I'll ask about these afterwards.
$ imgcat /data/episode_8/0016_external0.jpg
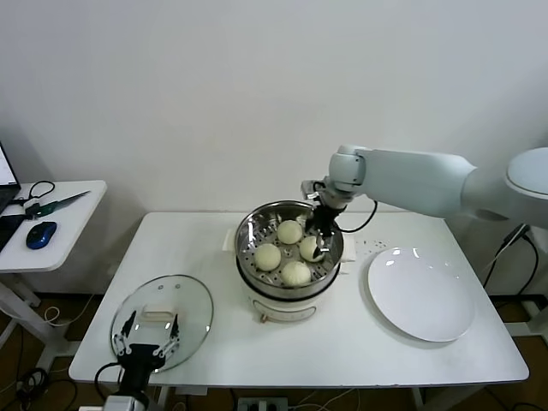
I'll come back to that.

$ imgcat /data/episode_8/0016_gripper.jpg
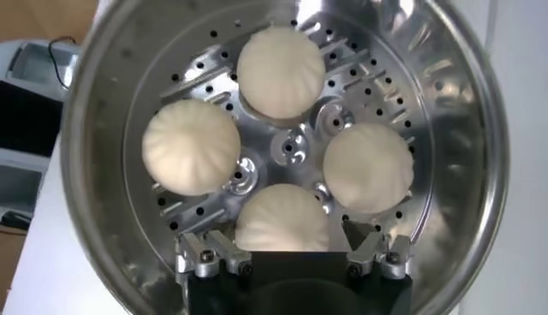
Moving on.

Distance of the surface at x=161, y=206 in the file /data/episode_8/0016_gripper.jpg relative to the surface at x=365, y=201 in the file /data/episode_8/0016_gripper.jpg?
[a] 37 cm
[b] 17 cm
[b] 17 cm
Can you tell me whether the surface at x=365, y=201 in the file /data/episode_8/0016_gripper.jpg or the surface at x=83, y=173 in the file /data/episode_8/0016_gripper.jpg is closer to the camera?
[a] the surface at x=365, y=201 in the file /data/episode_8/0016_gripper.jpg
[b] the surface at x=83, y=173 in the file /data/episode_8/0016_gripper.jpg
[b] the surface at x=83, y=173 in the file /data/episode_8/0016_gripper.jpg
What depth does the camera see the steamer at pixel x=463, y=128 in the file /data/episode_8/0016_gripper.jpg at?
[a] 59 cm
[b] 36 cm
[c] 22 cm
[c] 22 cm
